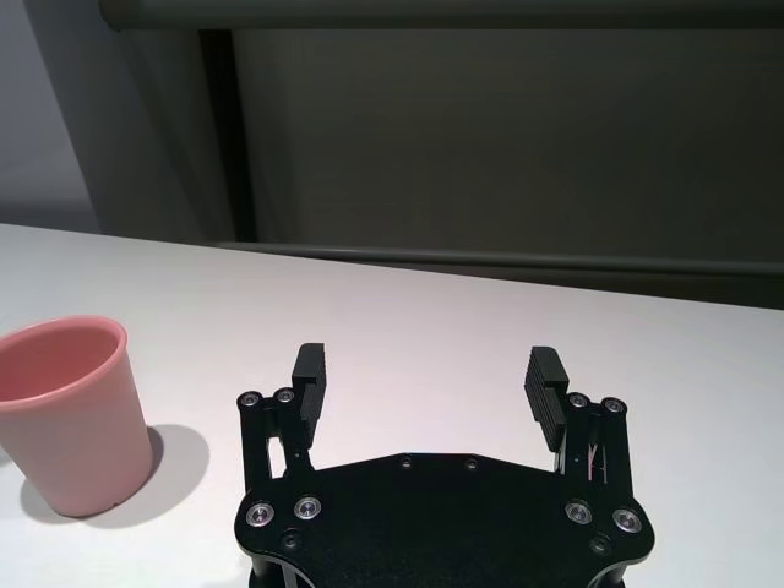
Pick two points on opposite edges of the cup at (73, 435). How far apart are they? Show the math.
Real span ~ 10.0 cm
Edge pixels: (48, 322), (91, 515)
Apparent span = sqrt((91 - 48)**2 + (515 - 322)**2) = 198 px
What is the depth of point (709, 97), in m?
0.795
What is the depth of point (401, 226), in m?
0.972
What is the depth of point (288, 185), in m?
0.958
